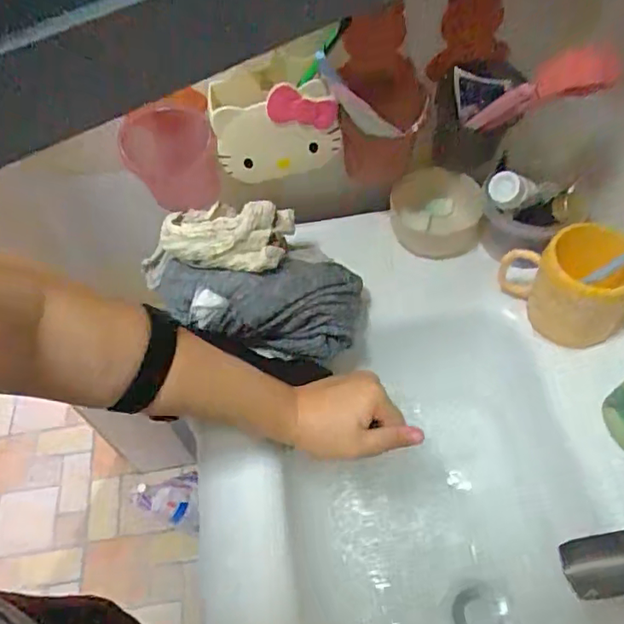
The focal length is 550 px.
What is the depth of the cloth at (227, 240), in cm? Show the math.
Edge pixels: (148, 257), (293, 233)
True size: about 14.6 cm
Size in pixels = sqrt((293 - 148)^2 + (257 - 233)^2) = 147 px
Depth = focal length * true size / size in pixels = 550 * 14.6 / 147 = 54.6 cm
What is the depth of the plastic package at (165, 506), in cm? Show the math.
Edge pixels: (133, 499), (198, 499)
True size: about 14.2 cm
Size in pixels = 198 - 133 = 65 px
Depth = focal length * true size / size in pixels = 550 * 14.2 / 65 = 120.2 cm
